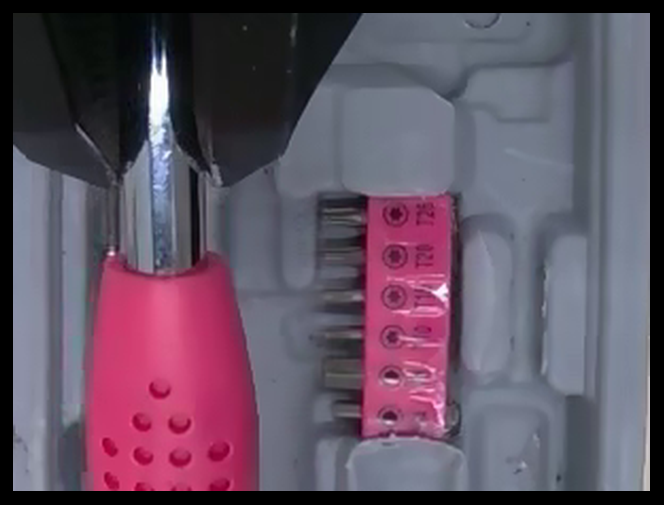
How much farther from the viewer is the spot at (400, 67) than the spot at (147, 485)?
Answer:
About 2.4 inches.
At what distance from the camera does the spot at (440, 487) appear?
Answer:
About 6.3 inches.
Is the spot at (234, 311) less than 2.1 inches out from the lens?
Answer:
No.
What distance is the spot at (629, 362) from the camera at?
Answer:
About 6.0 inches.
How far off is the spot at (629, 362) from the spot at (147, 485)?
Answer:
About 3.6 inches.
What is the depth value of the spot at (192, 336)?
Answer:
About 3.7 inches.
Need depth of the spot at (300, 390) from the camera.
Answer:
About 6.5 inches.
